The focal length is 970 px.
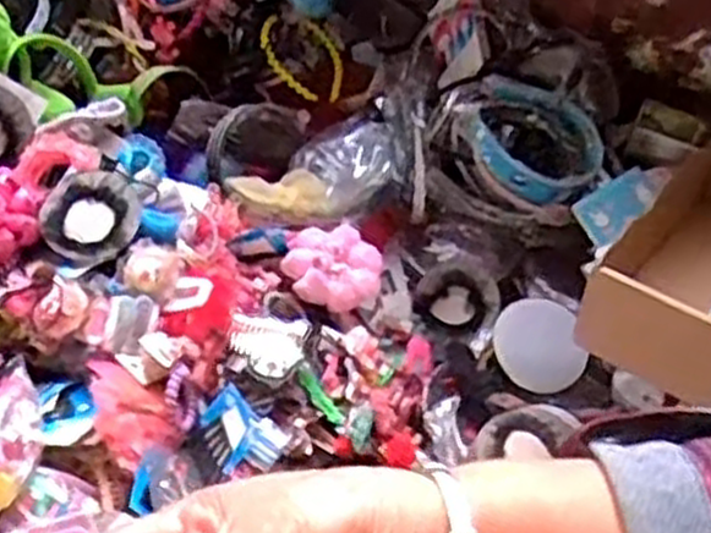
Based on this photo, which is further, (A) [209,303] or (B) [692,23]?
(B) [692,23]

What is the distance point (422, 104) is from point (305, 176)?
163 millimetres

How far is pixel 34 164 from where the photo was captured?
0.96 metres

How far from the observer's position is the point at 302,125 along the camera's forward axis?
1.23m

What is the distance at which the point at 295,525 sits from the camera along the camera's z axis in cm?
27.4

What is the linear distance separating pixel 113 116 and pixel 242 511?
0.79m

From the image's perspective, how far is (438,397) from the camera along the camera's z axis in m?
0.96

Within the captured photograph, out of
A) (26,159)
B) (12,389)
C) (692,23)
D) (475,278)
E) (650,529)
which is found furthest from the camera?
(692,23)

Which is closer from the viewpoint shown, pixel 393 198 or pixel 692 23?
pixel 393 198

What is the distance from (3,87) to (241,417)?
0.40 metres

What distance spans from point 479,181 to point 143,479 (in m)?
0.49

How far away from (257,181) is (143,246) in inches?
8.35

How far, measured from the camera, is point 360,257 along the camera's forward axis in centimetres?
98.4

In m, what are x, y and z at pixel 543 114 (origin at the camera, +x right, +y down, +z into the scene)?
(0.209, -0.169, 1.077)

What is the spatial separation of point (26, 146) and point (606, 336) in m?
0.58

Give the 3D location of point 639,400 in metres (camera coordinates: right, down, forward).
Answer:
(0.267, 0.126, 0.915)

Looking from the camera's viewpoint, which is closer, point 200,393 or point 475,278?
point 200,393

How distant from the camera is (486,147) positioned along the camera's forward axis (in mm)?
1031

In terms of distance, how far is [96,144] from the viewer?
1.03 metres

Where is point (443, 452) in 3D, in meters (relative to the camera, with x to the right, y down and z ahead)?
(0.083, 0.176, 0.917)

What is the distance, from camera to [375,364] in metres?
0.95

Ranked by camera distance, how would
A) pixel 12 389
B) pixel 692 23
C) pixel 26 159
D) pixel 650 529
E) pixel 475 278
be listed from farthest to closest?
pixel 692 23, pixel 475 278, pixel 26 159, pixel 12 389, pixel 650 529

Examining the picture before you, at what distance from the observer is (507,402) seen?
925 mm
